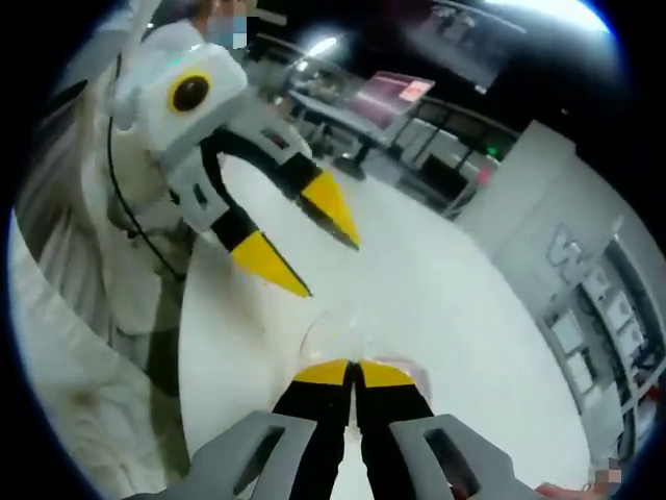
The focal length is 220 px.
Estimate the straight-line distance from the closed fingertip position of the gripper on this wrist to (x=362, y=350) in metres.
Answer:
0.05

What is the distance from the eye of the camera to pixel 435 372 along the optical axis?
0.19 metres

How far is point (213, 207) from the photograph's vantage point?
0.357 feet

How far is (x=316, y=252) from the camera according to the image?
0.23 m

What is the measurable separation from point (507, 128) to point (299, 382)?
4.05m

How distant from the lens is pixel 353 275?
240 mm

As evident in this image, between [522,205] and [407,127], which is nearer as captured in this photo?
[522,205]

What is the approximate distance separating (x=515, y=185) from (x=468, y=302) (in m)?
2.79

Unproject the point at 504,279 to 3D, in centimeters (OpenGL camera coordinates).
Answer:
(78.9, -10.7, -89.7)

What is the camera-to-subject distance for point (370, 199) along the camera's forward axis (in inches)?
19.50

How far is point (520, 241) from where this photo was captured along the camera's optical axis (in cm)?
208.0

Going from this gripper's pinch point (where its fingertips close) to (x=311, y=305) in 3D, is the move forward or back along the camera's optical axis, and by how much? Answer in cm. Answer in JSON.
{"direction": "forward", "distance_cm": 5.0}

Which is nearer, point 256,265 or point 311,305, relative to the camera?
point 256,265

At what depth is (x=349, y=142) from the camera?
2.93 meters

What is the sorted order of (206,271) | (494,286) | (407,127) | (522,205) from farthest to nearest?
1. (407,127)
2. (522,205)
3. (494,286)
4. (206,271)

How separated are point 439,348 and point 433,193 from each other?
257.9cm

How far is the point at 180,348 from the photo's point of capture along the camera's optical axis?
93mm

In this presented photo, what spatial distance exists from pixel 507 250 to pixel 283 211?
2.84 metres

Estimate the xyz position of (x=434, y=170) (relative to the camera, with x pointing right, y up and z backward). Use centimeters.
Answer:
(134.4, 133.8, -299.4)

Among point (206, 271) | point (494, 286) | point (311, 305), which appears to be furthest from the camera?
point (494, 286)

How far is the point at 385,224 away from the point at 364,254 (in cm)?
15.4

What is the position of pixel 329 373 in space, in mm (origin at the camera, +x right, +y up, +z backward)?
(-8, -52, -90)

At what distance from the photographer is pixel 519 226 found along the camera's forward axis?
2090 millimetres

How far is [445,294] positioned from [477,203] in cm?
280.8

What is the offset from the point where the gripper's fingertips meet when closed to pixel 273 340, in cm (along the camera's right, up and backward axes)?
(-6.0, 0.0, -0.8)

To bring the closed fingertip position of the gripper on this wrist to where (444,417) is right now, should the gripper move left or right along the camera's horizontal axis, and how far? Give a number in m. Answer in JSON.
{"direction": "right", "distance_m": 0.020}
